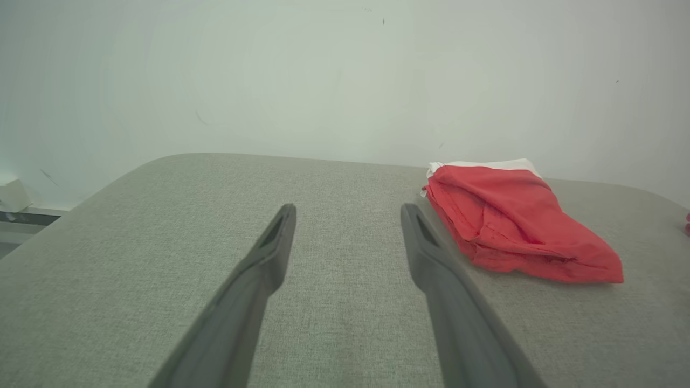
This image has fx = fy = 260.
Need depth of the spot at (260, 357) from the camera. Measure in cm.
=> 17.6
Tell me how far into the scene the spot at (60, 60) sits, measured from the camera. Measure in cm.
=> 53.2
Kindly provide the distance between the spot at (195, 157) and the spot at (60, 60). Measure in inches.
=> 17.5
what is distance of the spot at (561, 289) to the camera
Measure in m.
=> 0.242
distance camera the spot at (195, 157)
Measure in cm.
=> 44.9
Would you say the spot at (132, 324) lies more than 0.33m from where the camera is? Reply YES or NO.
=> NO
